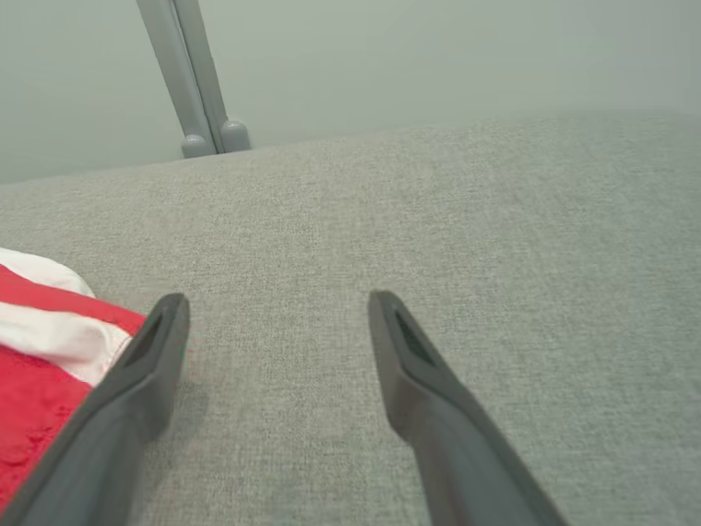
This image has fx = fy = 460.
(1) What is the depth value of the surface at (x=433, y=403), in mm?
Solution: around 79 millimetres
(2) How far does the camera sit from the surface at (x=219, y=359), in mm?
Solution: around 186 millimetres
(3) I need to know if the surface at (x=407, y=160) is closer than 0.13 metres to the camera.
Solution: no
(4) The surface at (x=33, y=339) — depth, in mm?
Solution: around 165 millimetres
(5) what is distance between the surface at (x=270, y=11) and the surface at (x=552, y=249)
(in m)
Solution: around 0.474 metres
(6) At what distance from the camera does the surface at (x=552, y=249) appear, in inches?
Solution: around 9.0 inches
